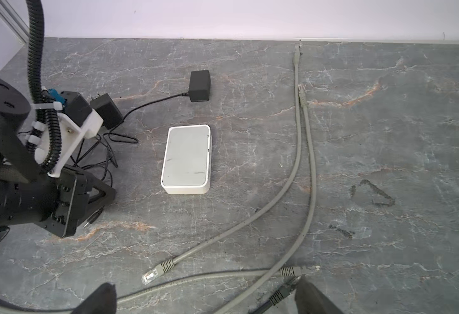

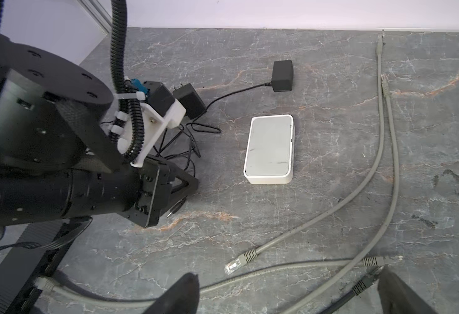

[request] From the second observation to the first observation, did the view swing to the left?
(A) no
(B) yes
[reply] (A) no
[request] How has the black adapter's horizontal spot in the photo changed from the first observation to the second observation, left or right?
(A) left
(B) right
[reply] (B) right
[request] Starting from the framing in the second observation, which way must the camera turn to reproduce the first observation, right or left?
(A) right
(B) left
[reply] (A) right
